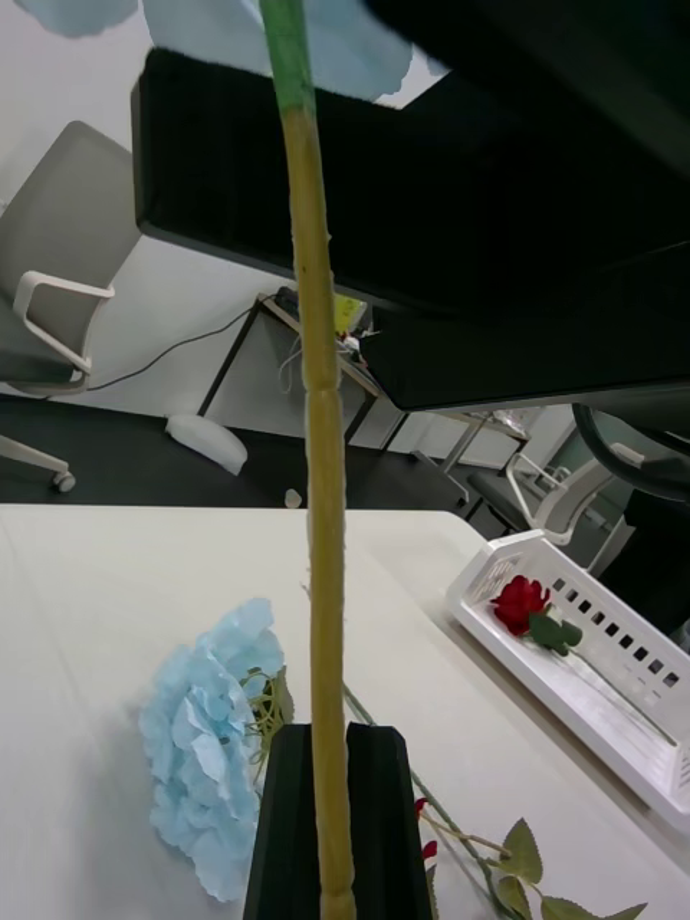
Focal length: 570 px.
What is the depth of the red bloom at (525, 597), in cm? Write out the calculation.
Real size ≈ 8.1 cm
Opposite edges: (503, 623), (539, 582)
Apparent size = √((539 - 503)² + (623 - 582)²) = 55 px
Depth = focal length × real size / apparent size = 570 × 8.1 / 55 = 83.9 cm
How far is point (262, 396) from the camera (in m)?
2.806
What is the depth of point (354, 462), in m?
3.474
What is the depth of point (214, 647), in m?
0.368
